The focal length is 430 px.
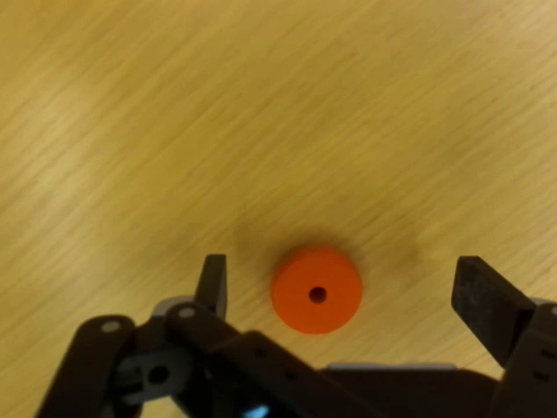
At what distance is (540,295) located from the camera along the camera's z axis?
0.614 feet

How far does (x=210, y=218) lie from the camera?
6.80 inches

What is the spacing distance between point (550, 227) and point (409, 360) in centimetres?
8.2

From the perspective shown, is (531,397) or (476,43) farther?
(476,43)

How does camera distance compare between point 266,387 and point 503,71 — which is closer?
point 266,387

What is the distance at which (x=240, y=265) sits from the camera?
17.8cm

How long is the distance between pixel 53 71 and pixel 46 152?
0.101 ft

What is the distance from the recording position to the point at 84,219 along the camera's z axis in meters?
0.171

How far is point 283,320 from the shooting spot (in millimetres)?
176

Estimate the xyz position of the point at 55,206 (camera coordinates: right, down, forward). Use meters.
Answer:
(-0.090, -0.001, 0.169)

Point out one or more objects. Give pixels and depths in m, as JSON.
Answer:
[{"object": "orange circle", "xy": [317, 294], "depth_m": 0.177}]

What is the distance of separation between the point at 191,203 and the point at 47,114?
0.209 ft

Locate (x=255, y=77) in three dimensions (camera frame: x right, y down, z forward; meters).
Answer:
(-0.009, -0.049, 0.159)

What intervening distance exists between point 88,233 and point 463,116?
156 millimetres

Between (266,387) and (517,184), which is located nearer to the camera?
(266,387)

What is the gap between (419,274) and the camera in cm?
18.2

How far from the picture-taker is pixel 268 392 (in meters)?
0.080

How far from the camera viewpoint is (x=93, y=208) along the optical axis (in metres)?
0.170
